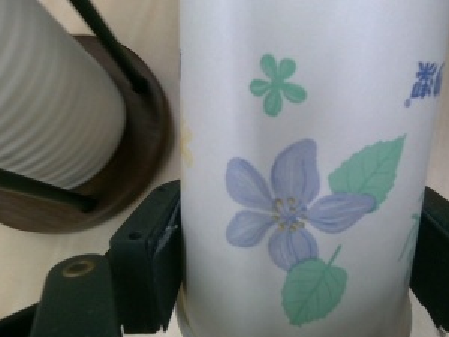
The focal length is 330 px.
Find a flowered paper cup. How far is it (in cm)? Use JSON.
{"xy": [312, 75], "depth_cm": 4.6}
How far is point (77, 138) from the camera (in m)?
0.133
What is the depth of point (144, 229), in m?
0.067
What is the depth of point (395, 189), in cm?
5.4
